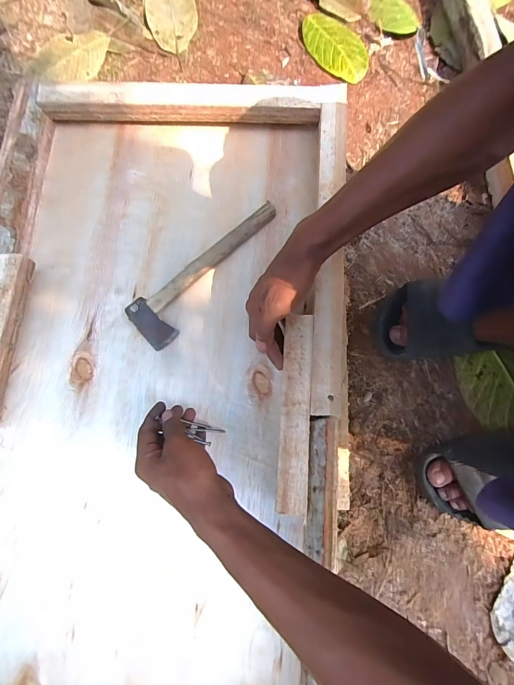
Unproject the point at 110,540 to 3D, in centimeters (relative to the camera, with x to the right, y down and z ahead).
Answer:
(-18.5, 25.1, 43.7)

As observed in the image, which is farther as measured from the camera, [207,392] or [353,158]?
[353,158]

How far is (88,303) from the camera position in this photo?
505 millimetres

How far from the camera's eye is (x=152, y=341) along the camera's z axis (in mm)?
483

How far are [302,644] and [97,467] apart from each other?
32.7 cm

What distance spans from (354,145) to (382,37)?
0.244 meters

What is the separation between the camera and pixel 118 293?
0.505m

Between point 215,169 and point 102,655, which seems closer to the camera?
point 102,655

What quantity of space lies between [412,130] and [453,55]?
1.704 feet

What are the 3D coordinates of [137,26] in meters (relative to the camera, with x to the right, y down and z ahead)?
(-0.235, -0.619, 0.675)

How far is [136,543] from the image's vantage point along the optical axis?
1.437 ft

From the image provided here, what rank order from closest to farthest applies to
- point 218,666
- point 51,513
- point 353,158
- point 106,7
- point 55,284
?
point 218,666 < point 51,513 < point 55,284 < point 353,158 < point 106,7

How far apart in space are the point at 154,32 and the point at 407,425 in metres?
0.850

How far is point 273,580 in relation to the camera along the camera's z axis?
0.273m

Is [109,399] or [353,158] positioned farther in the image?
[353,158]

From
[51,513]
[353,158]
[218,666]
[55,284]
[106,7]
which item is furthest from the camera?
[106,7]

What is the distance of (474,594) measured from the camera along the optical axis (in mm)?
456

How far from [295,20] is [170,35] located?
24.3 centimetres

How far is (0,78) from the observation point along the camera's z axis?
675 millimetres

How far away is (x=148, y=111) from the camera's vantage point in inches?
20.63

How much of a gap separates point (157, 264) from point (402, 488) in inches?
18.61

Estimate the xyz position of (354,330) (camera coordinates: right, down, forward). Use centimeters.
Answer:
(15.1, -1.9, 53.5)

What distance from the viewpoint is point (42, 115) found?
528 mm
